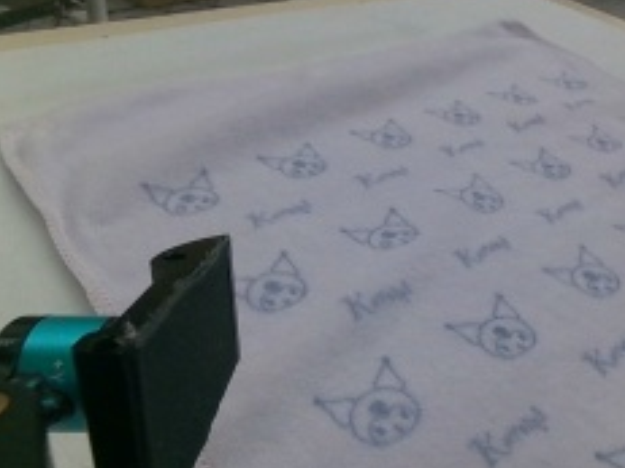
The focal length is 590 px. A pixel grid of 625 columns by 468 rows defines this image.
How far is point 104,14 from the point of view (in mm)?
1852

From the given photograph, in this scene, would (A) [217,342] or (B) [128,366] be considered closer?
(B) [128,366]

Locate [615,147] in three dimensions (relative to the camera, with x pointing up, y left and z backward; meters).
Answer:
(0.048, -0.169, -0.310)

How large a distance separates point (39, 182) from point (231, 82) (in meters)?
0.124

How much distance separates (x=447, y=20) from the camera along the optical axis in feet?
1.498

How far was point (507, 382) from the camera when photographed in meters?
0.178

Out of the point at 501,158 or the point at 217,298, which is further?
the point at 501,158

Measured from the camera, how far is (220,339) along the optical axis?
9.5 cm

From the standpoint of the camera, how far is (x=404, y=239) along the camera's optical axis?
0.762 ft

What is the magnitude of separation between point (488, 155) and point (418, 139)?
1.44 inches

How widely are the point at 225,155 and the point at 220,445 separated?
147 mm

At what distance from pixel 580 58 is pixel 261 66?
23.9cm

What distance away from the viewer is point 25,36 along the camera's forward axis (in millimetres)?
365

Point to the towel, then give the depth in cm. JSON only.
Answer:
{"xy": [510, 193], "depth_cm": 26.4}

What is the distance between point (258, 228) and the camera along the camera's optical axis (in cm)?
23.2

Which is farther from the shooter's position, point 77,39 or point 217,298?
point 77,39

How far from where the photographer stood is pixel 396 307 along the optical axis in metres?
0.202

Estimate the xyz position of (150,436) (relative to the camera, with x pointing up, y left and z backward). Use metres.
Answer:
(-0.024, 0.019, -0.072)
